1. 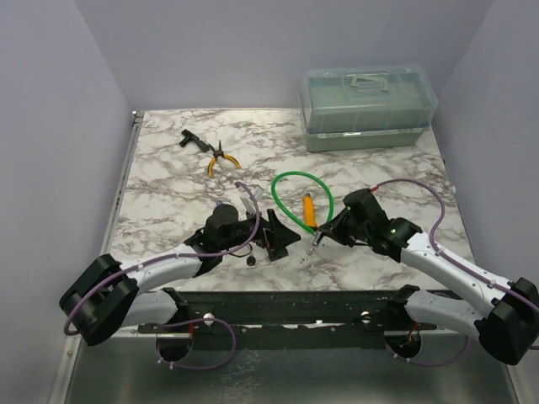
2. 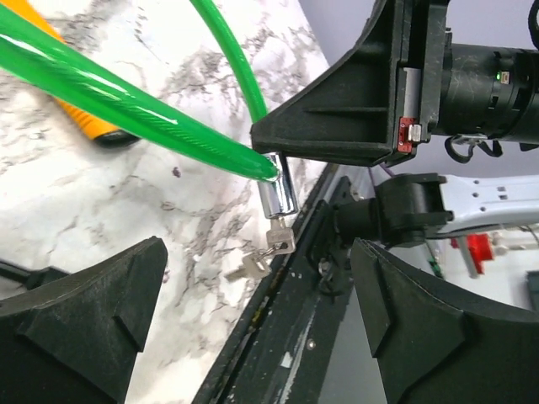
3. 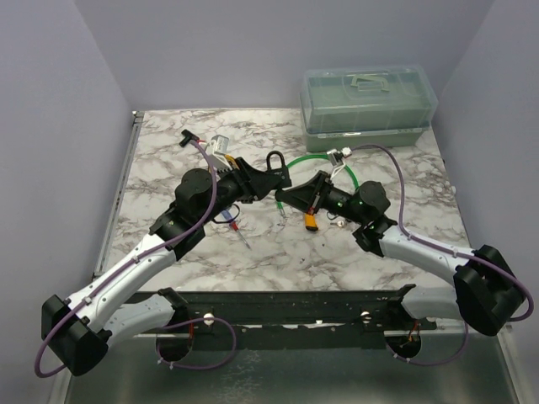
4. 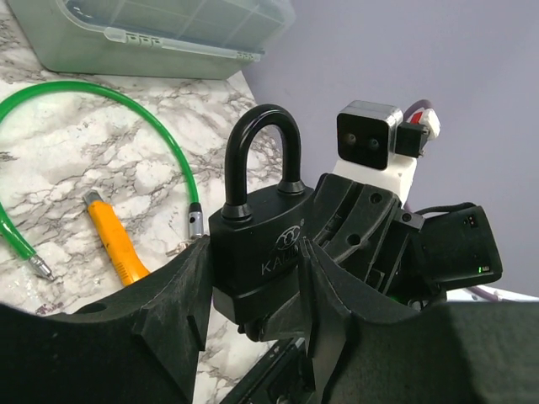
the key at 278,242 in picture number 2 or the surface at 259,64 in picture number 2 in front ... key at 278,242 in picture number 2
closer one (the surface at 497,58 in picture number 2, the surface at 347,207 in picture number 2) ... surface at 497,58 in picture number 2
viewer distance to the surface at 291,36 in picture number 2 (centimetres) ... 52.6
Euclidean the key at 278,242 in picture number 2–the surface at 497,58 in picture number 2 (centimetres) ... 16.9
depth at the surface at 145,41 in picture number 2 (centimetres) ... 29.3
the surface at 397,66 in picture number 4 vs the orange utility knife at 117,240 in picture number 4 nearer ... orange utility knife at 117,240 in picture number 4
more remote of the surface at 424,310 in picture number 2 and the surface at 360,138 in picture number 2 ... surface at 360,138 in picture number 2
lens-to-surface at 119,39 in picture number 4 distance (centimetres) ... 39.6
